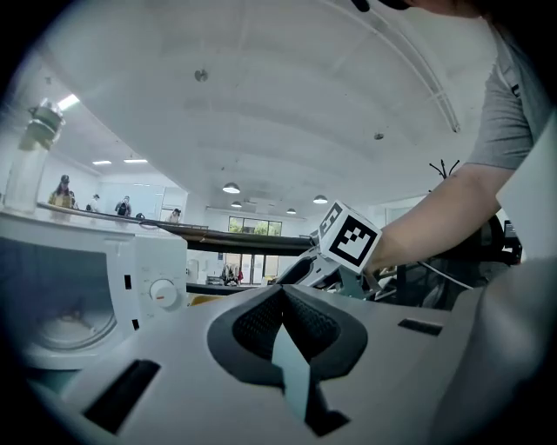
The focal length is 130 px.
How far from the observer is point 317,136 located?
3.03 m

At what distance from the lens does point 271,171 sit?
4604mm

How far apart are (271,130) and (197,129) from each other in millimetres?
1945

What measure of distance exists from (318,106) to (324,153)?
5.302 ft

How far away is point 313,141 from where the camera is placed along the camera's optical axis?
321.2 centimetres

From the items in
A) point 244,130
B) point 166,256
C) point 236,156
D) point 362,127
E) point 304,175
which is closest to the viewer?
point 166,256

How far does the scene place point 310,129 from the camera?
284.1cm

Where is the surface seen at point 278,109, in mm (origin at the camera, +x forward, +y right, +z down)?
(2314, -30, -2427)

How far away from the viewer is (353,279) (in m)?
0.16

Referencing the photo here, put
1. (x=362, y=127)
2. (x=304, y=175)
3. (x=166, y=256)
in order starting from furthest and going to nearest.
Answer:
(x=304, y=175) → (x=362, y=127) → (x=166, y=256)

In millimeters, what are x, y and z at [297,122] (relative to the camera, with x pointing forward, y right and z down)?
(2668, 420, -2343)

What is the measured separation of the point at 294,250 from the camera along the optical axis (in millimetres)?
528

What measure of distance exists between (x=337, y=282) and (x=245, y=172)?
5.04m

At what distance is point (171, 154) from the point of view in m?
2.47

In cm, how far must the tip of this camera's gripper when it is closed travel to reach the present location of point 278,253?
40.8

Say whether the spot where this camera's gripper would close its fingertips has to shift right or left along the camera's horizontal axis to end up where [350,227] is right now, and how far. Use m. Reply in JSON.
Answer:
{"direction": "right", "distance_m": 0.080}

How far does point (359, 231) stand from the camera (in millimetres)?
150

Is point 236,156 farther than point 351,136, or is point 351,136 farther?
point 236,156

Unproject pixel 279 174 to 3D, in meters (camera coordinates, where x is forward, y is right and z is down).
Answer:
(4.745, 0.013, -1.779)

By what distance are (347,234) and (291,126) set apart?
11.600ft

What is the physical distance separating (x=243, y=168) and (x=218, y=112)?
7.026 feet

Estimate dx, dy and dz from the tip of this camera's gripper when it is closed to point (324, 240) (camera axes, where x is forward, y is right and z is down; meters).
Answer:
(0.057, 0.051, -0.029)

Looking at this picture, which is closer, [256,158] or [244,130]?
[244,130]

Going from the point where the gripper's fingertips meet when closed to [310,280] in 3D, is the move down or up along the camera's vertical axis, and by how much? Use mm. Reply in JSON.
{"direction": "down", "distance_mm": 35}

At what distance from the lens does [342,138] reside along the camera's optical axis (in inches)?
115.85

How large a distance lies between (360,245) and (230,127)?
380.5 cm

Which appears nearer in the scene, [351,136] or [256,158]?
[351,136]
